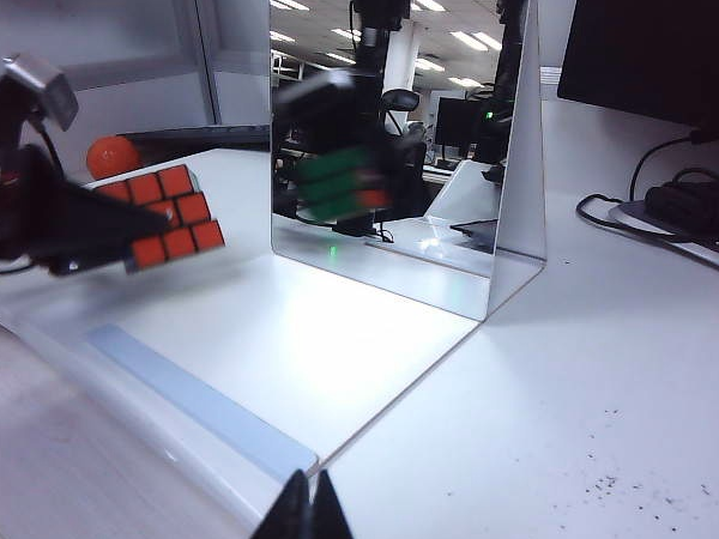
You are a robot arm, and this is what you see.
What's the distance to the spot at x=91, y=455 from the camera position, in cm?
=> 26.2 cm
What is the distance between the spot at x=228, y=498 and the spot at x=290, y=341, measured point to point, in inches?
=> 4.5 in
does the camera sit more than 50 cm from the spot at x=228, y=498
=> no
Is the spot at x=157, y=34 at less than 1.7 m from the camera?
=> yes
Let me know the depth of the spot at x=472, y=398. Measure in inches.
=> 11.2 in
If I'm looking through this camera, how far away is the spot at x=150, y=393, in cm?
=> 29.7 cm
